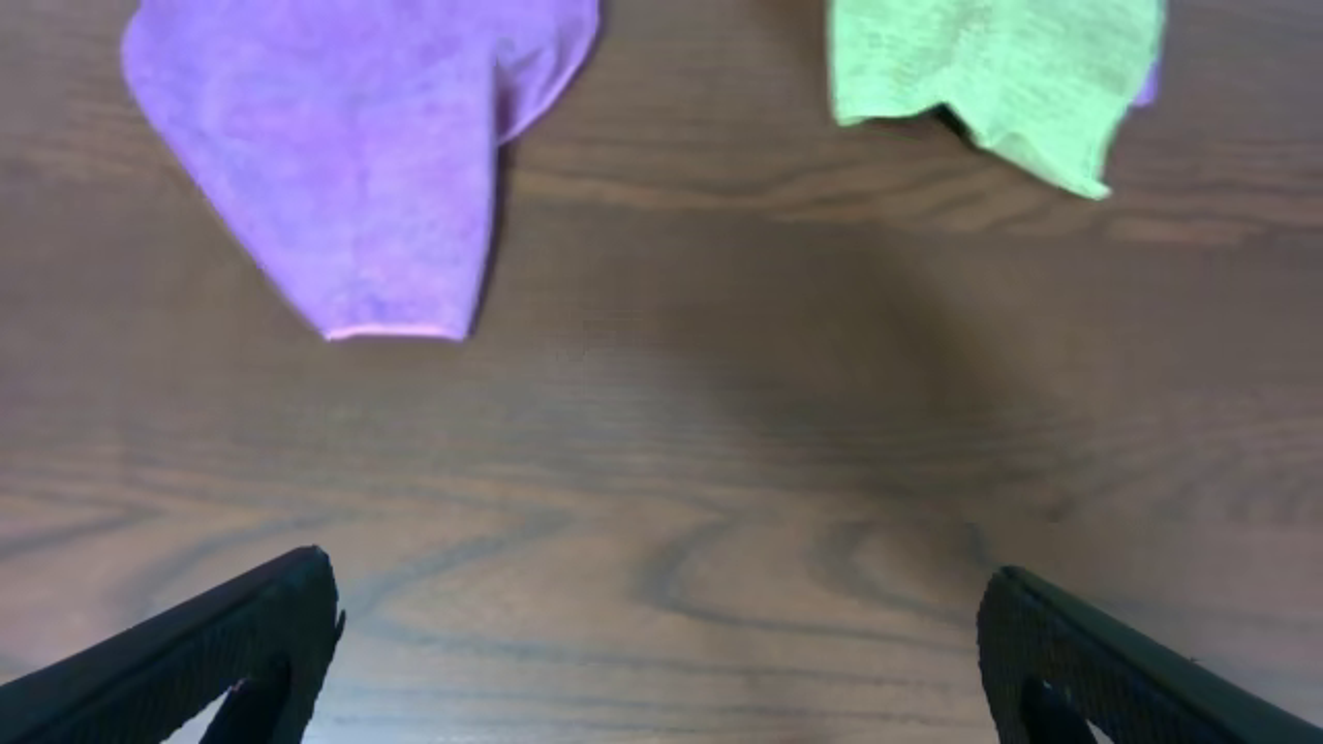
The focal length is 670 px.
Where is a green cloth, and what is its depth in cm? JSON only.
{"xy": [1036, 65], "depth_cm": 43.2}
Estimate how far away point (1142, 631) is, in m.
0.343
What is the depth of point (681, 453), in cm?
35.3
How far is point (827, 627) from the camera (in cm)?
33.0
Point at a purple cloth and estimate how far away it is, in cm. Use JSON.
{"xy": [333, 106], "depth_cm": 38.8}
